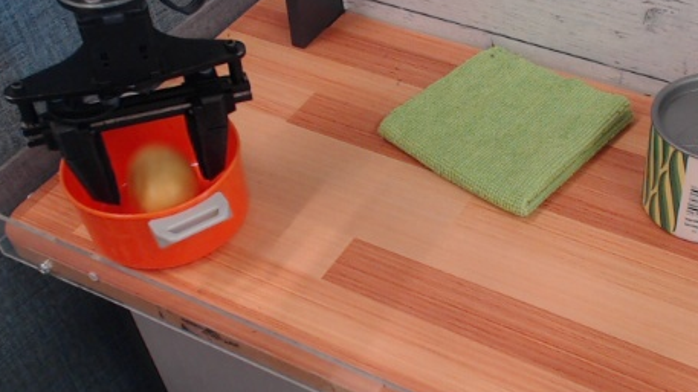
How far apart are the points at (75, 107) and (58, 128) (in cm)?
1.8
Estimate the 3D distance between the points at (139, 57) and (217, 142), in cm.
5.9
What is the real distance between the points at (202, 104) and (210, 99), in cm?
0.4
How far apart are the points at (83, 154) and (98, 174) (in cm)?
1.4
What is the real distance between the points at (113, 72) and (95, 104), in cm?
3.1
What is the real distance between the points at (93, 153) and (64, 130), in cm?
1.9
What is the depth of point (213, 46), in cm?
42.8
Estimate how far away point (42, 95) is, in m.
0.399
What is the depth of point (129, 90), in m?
0.406
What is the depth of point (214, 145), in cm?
44.4
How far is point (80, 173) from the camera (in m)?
0.425
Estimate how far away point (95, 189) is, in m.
0.435
